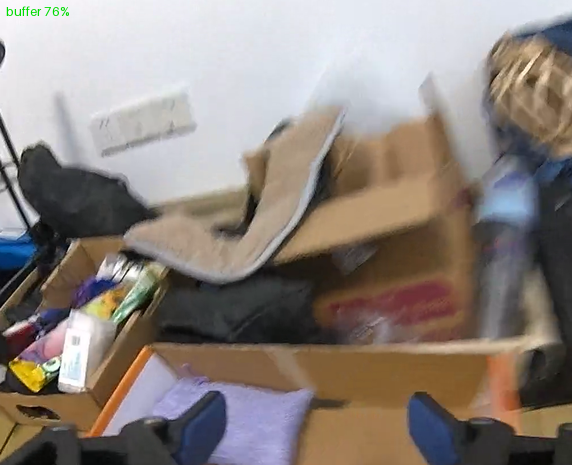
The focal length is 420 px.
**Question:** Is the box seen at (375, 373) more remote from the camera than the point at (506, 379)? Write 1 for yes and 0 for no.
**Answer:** 1

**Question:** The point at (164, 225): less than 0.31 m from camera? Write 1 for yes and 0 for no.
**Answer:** 0

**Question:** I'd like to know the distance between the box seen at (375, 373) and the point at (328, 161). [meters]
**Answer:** Roughly 0.320 m.

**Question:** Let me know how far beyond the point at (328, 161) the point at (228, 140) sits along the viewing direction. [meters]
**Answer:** Something like 0.284 m.

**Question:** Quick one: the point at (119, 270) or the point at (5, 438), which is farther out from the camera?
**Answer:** The point at (119, 270) is more distant.

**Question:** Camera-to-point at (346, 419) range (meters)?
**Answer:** Close to 0.347 m.

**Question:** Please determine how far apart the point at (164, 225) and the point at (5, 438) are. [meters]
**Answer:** Somewhere around 0.356 m.

